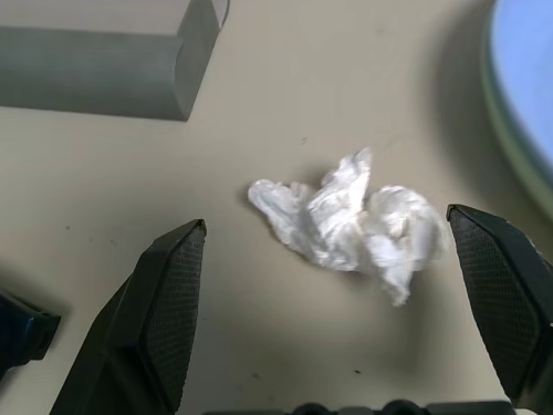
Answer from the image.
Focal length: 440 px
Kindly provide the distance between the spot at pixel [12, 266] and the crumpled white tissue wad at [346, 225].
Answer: Looks like 11.4 cm.
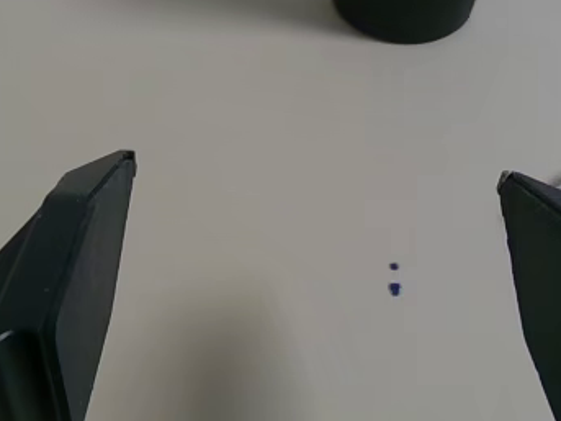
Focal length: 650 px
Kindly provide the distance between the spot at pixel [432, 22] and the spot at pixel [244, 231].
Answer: Looks like 11.7 cm.
